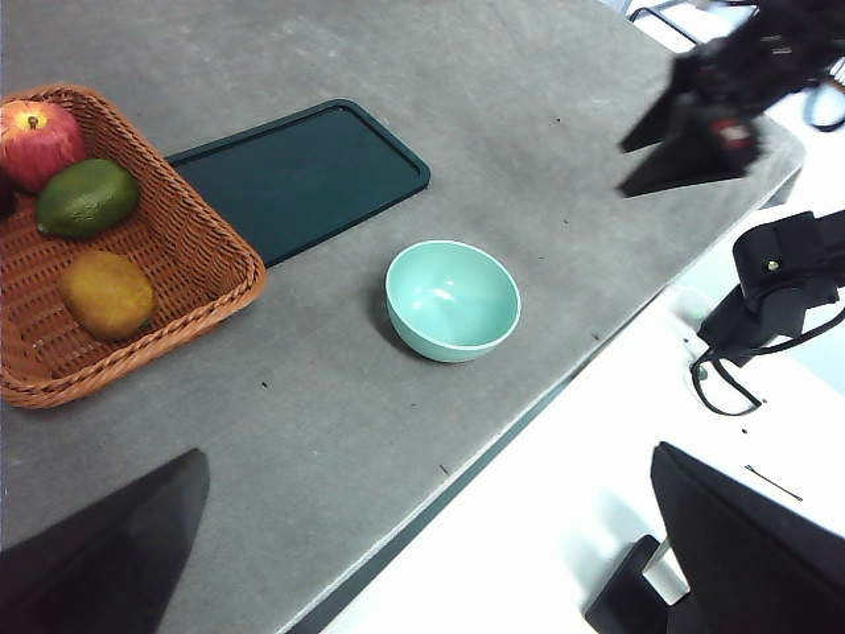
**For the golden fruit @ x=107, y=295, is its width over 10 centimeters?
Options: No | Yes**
No

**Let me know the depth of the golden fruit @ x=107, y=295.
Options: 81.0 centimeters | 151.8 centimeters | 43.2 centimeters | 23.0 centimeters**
43.2 centimeters

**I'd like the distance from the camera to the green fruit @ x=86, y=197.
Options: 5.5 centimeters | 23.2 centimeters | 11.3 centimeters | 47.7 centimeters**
47.7 centimeters

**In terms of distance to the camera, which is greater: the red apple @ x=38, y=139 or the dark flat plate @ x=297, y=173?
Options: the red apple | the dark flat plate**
the dark flat plate

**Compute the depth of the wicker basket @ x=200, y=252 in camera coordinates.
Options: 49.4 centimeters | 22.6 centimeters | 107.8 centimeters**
49.4 centimeters

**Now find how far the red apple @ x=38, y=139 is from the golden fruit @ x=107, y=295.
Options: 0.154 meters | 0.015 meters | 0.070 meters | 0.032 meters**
0.154 meters

